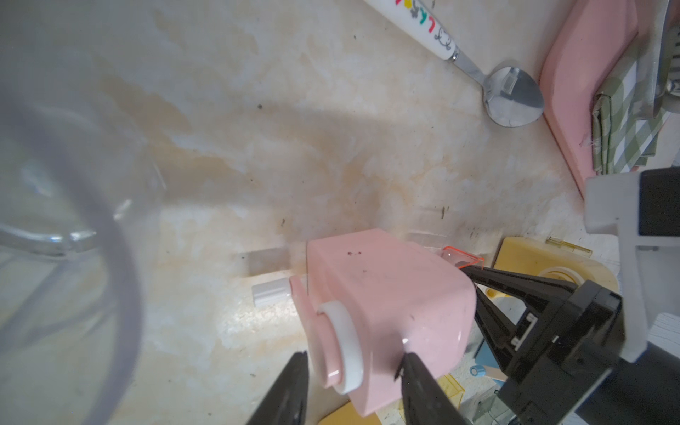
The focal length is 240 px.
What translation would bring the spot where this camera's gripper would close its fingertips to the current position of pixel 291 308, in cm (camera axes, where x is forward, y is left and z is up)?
(6.1, 3.5, -0.4)

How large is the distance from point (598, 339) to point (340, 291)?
0.142 meters

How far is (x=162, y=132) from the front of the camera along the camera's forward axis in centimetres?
9.8

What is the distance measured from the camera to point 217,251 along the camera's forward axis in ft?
0.404

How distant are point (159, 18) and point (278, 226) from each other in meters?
0.093

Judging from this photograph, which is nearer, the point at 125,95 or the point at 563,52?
the point at 125,95

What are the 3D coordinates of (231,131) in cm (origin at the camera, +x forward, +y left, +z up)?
(11.0, 5.2, 3.8)

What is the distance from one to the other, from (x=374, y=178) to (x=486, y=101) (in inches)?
4.15

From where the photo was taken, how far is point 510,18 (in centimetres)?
16.8

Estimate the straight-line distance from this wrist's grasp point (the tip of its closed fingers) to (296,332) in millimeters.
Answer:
79

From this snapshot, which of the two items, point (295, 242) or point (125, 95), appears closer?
point (125, 95)

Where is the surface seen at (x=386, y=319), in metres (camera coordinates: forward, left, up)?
(0.085, -0.015, -0.033)

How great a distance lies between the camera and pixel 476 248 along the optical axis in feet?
0.782

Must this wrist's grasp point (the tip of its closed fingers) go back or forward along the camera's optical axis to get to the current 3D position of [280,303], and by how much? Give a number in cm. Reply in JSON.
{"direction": "forward", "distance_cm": 5.6}

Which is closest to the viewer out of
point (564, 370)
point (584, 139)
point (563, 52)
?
point (564, 370)

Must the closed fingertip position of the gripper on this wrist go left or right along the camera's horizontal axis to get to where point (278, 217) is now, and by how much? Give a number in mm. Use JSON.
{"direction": "left", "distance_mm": 37}

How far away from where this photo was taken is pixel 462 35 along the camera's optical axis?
15.3cm

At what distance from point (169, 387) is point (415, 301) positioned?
14.5 cm

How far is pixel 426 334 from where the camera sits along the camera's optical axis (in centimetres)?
9.2

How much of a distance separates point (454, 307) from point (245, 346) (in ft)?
0.411

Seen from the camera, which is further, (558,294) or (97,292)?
(558,294)

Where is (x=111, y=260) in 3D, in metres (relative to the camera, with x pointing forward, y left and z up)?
(0.103, 0.101, -0.017)

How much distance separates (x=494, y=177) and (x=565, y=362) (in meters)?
0.143

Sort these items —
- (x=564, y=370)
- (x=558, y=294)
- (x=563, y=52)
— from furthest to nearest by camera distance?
(x=563, y=52) → (x=558, y=294) → (x=564, y=370)

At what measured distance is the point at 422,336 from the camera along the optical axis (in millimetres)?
92

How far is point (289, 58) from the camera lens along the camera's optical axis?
0.367 feet

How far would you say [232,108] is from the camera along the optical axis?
4.22 inches
